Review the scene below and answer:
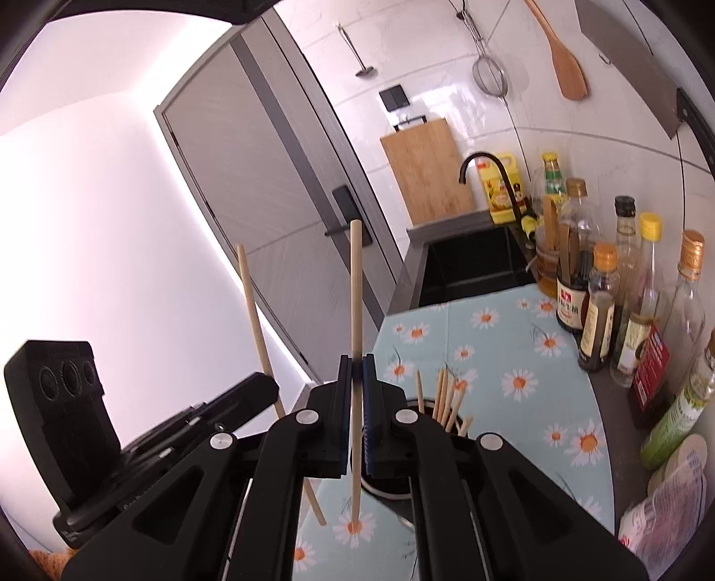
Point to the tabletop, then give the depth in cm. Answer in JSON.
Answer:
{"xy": [500, 356], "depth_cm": 42.6}

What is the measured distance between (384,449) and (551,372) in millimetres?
415

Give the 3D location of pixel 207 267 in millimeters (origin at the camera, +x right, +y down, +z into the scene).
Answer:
(-827, -166, 1381)

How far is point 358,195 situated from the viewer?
1057 mm

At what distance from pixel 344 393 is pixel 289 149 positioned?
1172 mm

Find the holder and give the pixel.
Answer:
[393, 485]

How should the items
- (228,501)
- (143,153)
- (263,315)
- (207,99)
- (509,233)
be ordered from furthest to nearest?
(263,315), (143,153), (207,99), (509,233), (228,501)

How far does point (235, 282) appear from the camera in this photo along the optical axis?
5.037ft

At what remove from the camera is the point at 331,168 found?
1.025 meters

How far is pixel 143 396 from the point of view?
3.021ft

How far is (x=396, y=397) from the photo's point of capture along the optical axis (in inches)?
3.60

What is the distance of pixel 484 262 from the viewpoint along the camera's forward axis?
936 mm

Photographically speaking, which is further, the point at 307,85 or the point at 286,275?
the point at 286,275

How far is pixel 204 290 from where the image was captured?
4.409ft

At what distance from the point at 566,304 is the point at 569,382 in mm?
133

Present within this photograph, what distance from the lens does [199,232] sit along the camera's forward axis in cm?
135.2

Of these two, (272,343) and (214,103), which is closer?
(214,103)

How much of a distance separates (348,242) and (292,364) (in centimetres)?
102.9

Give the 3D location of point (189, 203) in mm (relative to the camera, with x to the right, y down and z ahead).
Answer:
(-947, -534, 1299)
